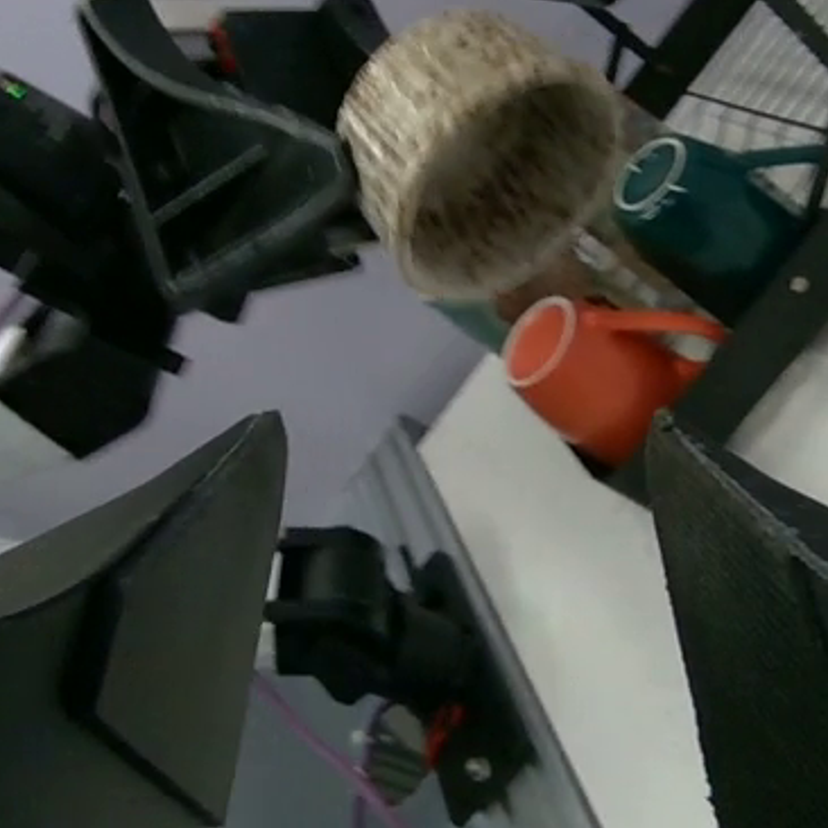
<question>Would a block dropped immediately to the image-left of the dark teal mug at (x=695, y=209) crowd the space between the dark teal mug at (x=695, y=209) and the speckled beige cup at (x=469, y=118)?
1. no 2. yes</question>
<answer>2</answer>
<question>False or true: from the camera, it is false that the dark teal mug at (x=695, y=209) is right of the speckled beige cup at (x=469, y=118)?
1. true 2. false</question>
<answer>2</answer>
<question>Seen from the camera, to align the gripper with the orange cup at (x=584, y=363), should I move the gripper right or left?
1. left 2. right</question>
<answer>2</answer>
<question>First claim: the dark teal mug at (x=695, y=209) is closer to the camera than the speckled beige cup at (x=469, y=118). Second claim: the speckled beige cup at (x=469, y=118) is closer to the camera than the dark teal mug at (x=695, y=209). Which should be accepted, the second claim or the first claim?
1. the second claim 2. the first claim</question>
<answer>1</answer>
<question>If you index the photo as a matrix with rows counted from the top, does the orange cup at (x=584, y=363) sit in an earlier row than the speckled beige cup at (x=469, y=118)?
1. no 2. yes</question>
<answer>1</answer>
